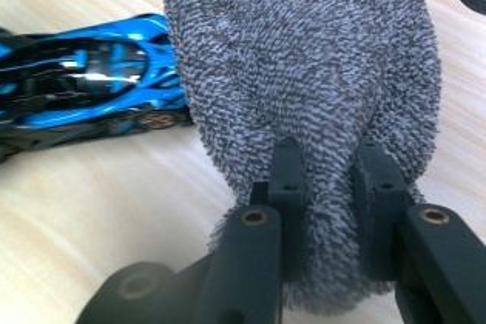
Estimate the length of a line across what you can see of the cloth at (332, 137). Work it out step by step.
Physical span ≈ 7.7 cm
Endpoints: (201, 137), (434, 137)
Span in pixels = 434 − 201 = 233 px
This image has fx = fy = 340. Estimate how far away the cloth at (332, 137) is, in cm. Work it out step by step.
Distance = focal length × physical span ÷ span in pixels = 340 × 7.7 ÷ 233 = 11.2 cm
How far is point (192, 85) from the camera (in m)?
0.111
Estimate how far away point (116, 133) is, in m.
0.190
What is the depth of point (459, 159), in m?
0.187
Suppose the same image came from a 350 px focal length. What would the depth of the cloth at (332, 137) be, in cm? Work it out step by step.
Distance = focal length × physical span ÷ span in pixels = 350 × 7.7 ÷ 233 = 11.6 cm
